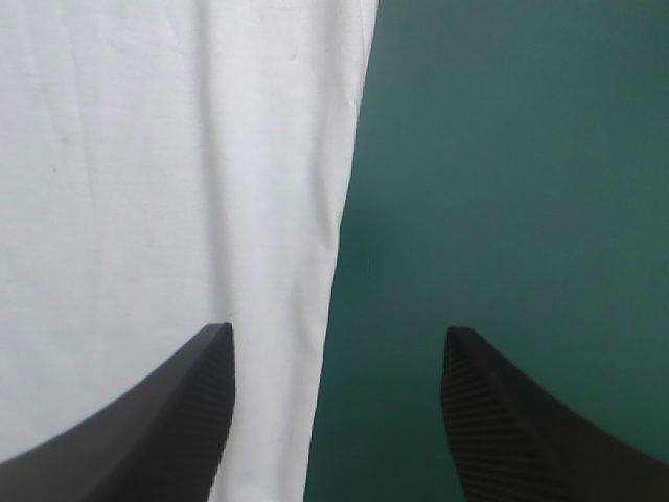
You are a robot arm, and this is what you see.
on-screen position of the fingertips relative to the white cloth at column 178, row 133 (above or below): Below.
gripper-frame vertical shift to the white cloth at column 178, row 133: Up by 2.6 cm.
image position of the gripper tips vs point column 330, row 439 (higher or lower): Higher.
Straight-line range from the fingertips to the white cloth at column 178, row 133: 17.1 cm.
